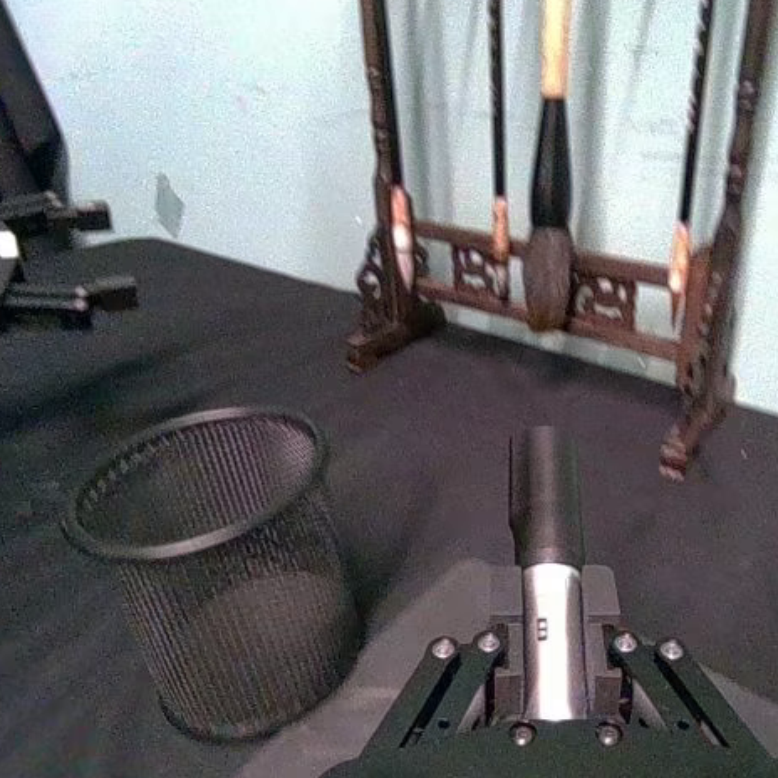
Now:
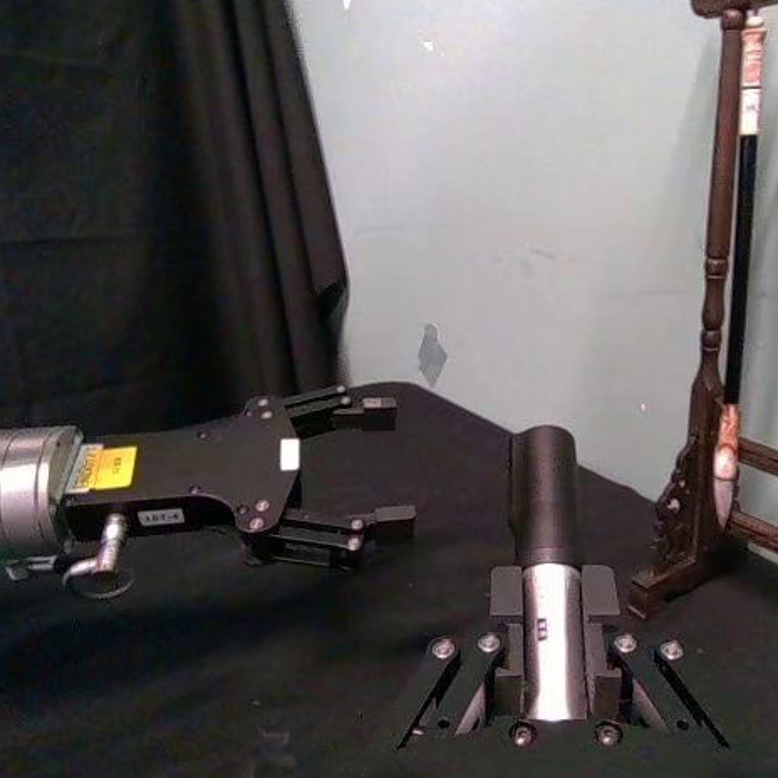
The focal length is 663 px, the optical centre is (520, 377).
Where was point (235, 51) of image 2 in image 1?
out of view
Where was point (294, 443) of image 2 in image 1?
[8, 236]
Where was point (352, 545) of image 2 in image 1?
[79, 307]
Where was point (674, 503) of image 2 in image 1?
[372, 277]
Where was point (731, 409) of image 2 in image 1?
[399, 191]
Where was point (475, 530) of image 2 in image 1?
[220, 336]
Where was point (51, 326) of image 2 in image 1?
out of view
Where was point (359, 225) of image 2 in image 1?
[61, 71]
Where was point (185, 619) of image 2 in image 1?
out of view
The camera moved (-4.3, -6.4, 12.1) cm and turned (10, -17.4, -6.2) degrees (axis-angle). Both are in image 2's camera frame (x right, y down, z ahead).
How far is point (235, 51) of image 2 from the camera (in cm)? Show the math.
Match in image 1: out of view, so can't triangulate
Estimated depth ≈ 82.0 cm
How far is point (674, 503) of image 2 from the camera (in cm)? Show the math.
Match in image 1: (372, 277)
Lens distortion: small
Corrected for the turn = (372, 277) rotated by (-10, 17.4, 6.2) degrees = (582, 391)
Shift in y = 391 - 503 = -112 px
Pixels from centre = 391 - 377 = 14 px
Depth = (focal length * move down - pixels from centre * move ahead) / shift = (663 * (-6.4) - 14 * 12.1) / (-112) = (-4243.2 - 169.4) / (-112) = -4412.6 / (-112) = 39.4 cm
